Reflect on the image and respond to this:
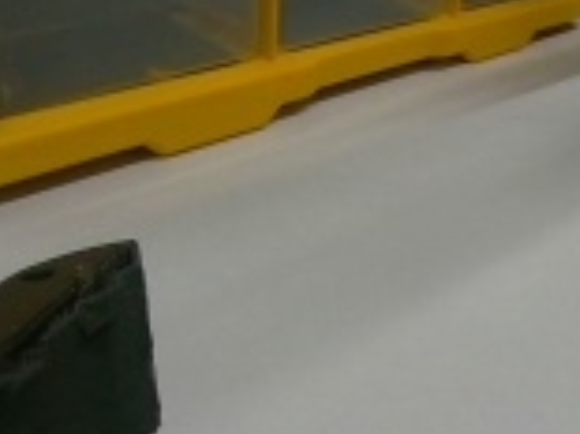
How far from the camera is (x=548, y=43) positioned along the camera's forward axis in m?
0.478

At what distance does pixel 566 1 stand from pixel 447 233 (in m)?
0.248

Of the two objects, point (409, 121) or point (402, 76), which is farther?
point (402, 76)

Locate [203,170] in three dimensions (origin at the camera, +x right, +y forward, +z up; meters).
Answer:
(-0.031, 0.329, 0.018)

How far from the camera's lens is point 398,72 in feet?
1.382

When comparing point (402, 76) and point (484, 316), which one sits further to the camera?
point (402, 76)

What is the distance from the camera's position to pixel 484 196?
323 mm

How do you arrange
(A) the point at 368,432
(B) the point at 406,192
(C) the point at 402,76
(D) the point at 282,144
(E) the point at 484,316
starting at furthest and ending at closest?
(C) the point at 402,76, (D) the point at 282,144, (B) the point at 406,192, (E) the point at 484,316, (A) the point at 368,432

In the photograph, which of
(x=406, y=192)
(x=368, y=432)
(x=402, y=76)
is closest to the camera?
(x=368, y=432)

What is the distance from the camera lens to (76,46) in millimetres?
308

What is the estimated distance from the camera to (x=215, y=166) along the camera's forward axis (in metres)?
0.332

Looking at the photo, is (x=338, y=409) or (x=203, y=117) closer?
(x=338, y=409)

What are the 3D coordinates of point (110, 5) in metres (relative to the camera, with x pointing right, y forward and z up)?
(-0.060, 0.308, 0.074)

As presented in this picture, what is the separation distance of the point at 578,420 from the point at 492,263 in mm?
76

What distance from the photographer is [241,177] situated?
0.325 meters

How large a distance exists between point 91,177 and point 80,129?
0.021 metres

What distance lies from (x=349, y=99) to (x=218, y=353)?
0.603 feet

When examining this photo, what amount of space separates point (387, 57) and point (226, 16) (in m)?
0.093

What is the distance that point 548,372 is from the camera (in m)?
0.237

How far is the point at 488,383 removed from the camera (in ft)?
0.763

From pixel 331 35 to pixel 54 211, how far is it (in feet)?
0.497

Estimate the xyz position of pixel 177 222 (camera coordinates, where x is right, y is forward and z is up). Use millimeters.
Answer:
(-37, 299, -2)

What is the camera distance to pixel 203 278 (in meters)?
0.272
